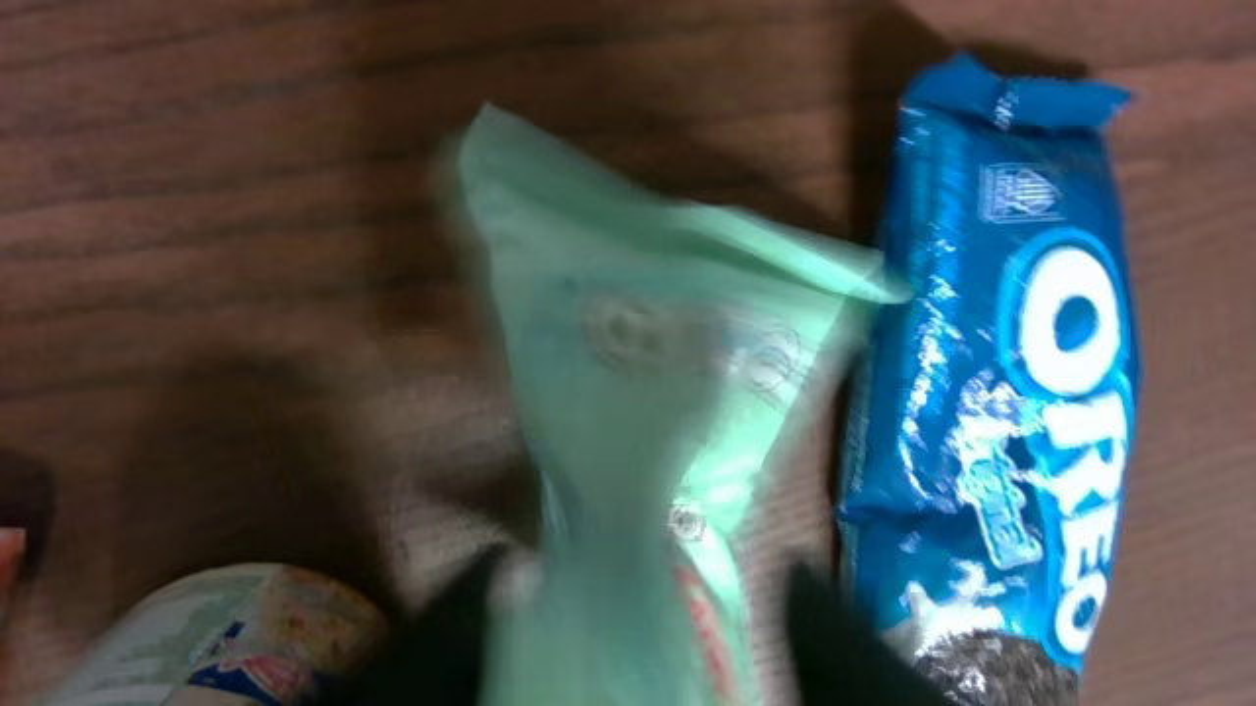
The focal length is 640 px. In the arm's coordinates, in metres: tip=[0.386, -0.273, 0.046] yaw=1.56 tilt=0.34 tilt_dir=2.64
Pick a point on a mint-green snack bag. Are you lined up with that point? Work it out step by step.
Mint-green snack bag: at (650, 373)
Spot straight below the gripper: (600, 494)
Offset right in the picture ≈ 0.011 m
Offset up in the picture ≈ 0.024 m
Picture right, in the arm's axes = (cos(yaw), sin(yaw)) = (cos(1.56), sin(1.56)) = (0.011, 1.000)
Picture up, in the arm's axes = (-sin(yaw), cos(yaw)) = (-1.000, 0.011)
Move = offset right × picture right + offset up × picture up = 0.011 × (0.011, 1.000) + 0.024 × (-1.000, 0.011) = (-0.024, 0.011) m
New position = tip + move = (0.386, -0.273) + (-0.024, 0.011) = (0.362, -0.262) m
Length of the move = √((-0.024)² + 0.011²) = 0.026 m
Lined up (within 0.02 m)? 0.026 ≥ 0.02, so no
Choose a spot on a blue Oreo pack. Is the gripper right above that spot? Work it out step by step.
Blue Oreo pack: at (1021, 393)
Spot straight below the gripper: (600, 494)
Offset right in the picture ≈ 0.084 m
Offset up in the picture ≈ 0.021 m
Picture right, in the arm's axes = (cos(yaw), sin(yaw)) = (cos(1.56), sin(1.56)) = (0.011, 1.000)
Picture up, in the arm's axes = (-sin(yaw), cos(yaw)) = (-1.000, 0.011)
Move = offset right × picture right + offset up × picture up = 0.084 × (0.011, 1.000) + 0.021 × (-1.000, 0.011) = (-0.020, 0.084) m
New position = tip + move = (0.386, -0.273) + (-0.020, 0.084) = (0.366, -0.189) m
Length of the move = √((-0.020)² + 0.084²) = 0.086 m
Lined up (within 0.02 m)? 0.086 ≥ 0.02, so no
